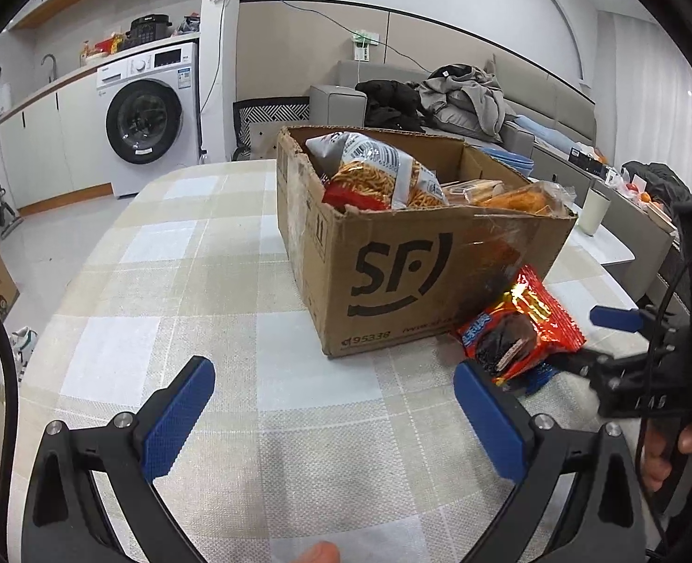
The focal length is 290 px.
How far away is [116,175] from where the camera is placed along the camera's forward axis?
1.544m

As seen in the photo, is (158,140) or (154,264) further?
(158,140)

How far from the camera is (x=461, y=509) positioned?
121mm

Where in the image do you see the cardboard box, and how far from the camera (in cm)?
[413, 273], 17.1 cm

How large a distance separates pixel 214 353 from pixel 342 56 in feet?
8.594

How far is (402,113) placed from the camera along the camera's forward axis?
1.385m

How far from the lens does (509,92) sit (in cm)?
209.8

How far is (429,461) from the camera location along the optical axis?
14.8 cm

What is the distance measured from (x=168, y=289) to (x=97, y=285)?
10.3cm

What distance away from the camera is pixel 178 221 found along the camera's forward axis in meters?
0.342

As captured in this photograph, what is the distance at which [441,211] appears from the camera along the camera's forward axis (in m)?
0.145

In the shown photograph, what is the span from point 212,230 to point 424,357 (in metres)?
0.284

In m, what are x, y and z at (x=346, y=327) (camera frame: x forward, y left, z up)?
(0.186, 0.000, -0.030)

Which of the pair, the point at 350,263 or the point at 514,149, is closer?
the point at 350,263

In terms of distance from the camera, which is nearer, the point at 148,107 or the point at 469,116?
the point at 148,107

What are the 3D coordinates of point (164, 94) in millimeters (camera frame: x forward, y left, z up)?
(1259, 1145, 1194)

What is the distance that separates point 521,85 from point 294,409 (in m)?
3.426

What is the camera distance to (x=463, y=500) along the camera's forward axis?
12.6cm
